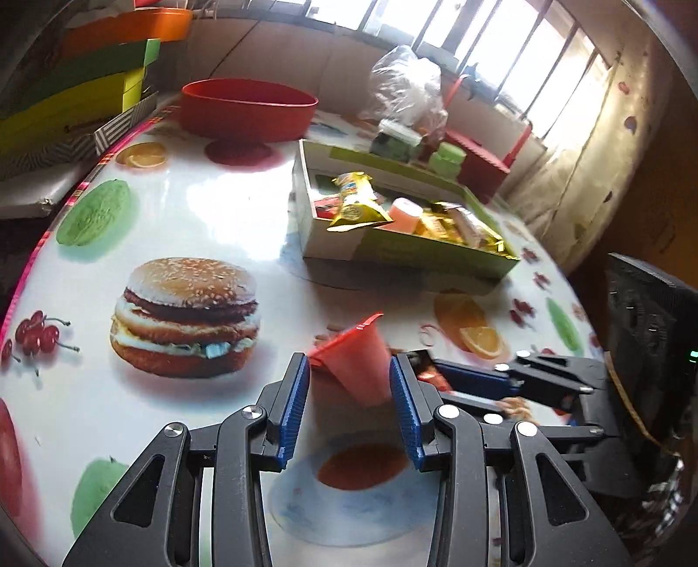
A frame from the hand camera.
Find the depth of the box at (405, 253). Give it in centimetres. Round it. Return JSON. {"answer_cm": 22}
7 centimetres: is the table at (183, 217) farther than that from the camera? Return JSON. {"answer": true}
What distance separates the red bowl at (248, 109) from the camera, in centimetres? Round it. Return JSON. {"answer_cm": 25}
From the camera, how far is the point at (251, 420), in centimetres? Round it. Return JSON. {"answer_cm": 7}
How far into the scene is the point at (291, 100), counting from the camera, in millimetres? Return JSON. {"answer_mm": 387}
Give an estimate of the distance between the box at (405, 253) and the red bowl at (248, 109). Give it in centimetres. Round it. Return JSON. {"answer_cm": 25}
